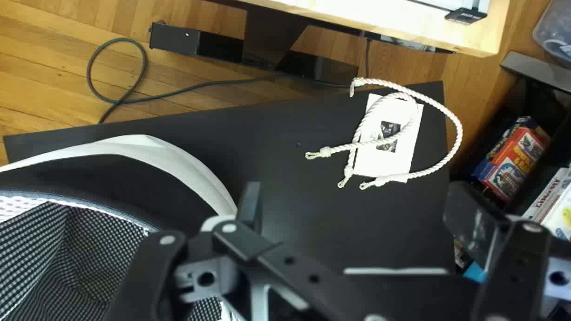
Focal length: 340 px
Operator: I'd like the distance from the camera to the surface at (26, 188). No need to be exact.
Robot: ~23 centimeters
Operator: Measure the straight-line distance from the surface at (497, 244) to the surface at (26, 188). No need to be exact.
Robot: ~27 centimeters
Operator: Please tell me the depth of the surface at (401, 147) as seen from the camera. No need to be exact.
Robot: ~77 centimeters
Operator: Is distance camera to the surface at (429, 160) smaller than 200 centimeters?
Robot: yes
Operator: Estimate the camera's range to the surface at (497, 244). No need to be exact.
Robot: ~12 centimeters
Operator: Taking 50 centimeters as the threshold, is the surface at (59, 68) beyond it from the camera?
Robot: yes
